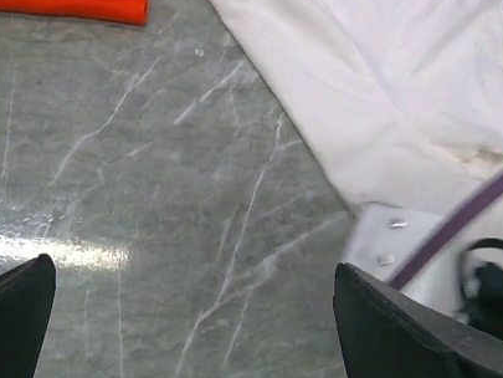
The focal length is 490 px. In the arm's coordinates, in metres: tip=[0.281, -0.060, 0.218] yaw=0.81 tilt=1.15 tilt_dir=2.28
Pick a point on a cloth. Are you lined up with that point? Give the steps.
Cloth: at (414, 81)
Going straight down, the gripper lands at: (140, 312)
Offset right in the picture ≈ 0.232 m
Offset up in the picture ≈ 0.207 m
Picture right, in the arm's axes = (cos(yaw), sin(yaw)) = (cos(0.81), sin(0.81)) = (0.689, 0.724)
Picture up, in the arm's axes = (-sin(yaw), cos(yaw)) = (-0.724, 0.689)
Move = offset right × picture right + offset up × picture up = 0.232 × (0.689, 0.724) + 0.207 × (-0.724, 0.689) = (0.010, 0.311) m
New position = tip + move = (0.281, -0.060) + (0.010, 0.311) = (0.291, 0.251) m
Distance to move = √(0.010² + 0.311²) = 0.311 m
Lined up (within 0.02 m)? 0.311 ≥ 0.02, so no
